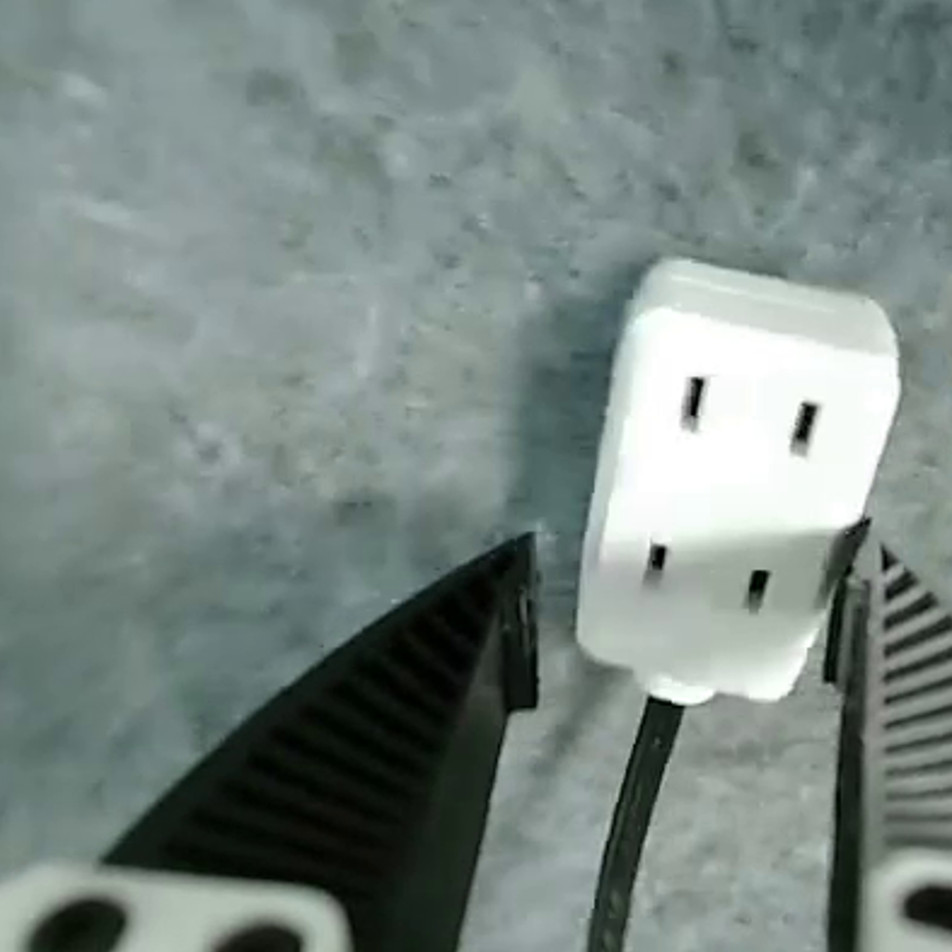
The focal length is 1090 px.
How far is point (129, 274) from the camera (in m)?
0.123
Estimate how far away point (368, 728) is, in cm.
9.7
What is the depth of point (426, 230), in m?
0.122
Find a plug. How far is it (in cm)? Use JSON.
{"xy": [752, 385], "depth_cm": 11.6}
